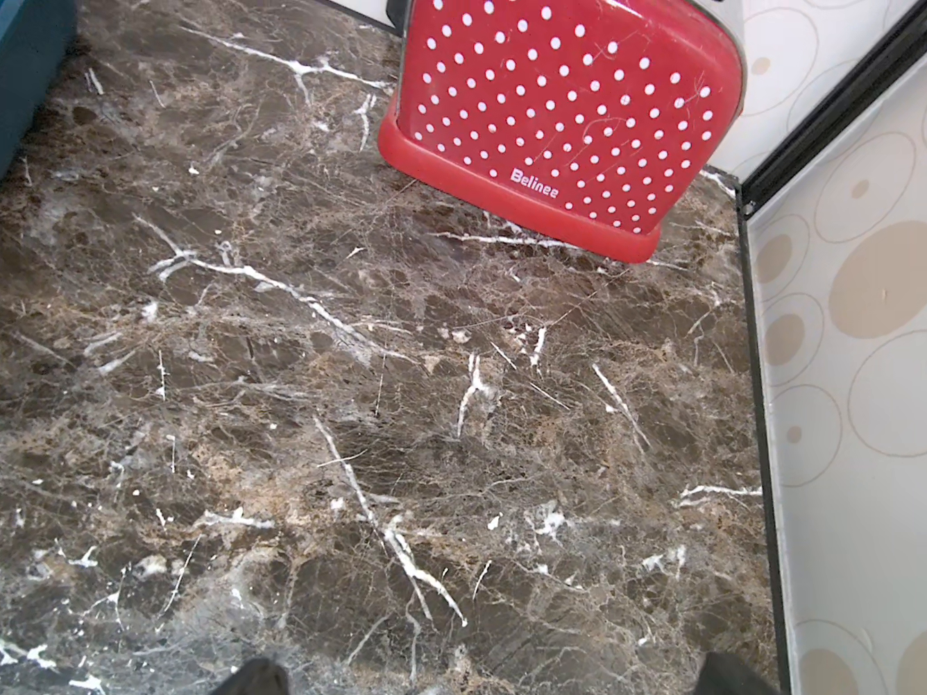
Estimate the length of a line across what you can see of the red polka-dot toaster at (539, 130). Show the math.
Real span ≈ 27.9 cm
Opposite edges: (380, 130), (726, 130)
Apparent span = 726 - 380 = 346 px
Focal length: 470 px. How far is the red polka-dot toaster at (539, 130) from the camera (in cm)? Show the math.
Depth = focal length * real span / apparent span = 470 * 27.9 / 346 = 37.9 cm
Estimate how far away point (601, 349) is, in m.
0.435
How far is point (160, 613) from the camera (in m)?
0.274
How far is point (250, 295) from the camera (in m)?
0.354
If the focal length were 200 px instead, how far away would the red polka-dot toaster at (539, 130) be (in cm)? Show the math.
Depth = focal length * real span / apparent span = 200 * 27.9 / 346 = 16.1 cm
